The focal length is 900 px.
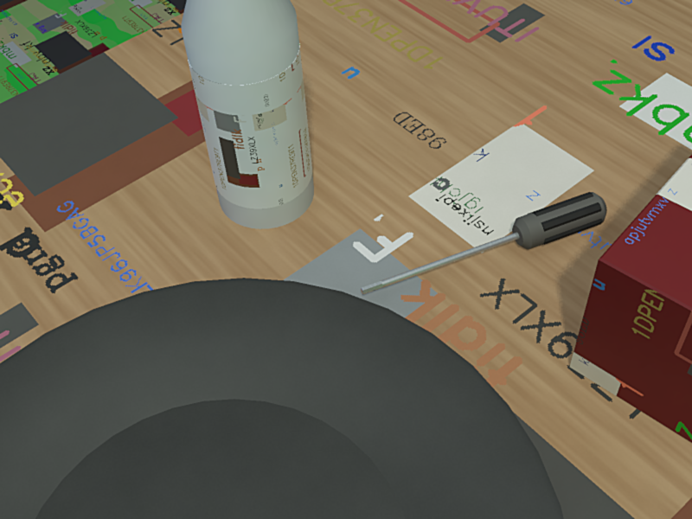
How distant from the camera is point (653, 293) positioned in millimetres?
328

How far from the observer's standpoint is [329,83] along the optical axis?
0.526m

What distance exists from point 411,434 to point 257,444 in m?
0.064

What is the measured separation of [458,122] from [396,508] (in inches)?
9.14

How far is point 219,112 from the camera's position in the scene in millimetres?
399

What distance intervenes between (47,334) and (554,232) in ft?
0.782

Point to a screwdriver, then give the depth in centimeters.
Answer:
(527, 232), 42.6 centimeters

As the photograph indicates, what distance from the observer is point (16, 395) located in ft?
1.248

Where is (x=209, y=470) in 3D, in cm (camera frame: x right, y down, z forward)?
(-5.5, 8.6, 36.5)

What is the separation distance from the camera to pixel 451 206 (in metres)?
0.459

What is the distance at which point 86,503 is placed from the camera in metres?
0.359

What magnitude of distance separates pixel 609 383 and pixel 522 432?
5.2 cm

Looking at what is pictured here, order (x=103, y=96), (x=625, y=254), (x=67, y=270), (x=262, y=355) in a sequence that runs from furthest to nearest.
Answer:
(x=103, y=96) > (x=67, y=270) > (x=262, y=355) > (x=625, y=254)

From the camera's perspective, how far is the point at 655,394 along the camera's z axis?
364 mm

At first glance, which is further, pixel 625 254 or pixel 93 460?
pixel 93 460

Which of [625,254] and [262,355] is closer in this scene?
[625,254]

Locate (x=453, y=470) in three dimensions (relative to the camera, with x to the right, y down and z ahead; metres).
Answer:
(0.042, 0.083, 0.353)

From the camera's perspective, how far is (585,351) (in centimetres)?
37.9
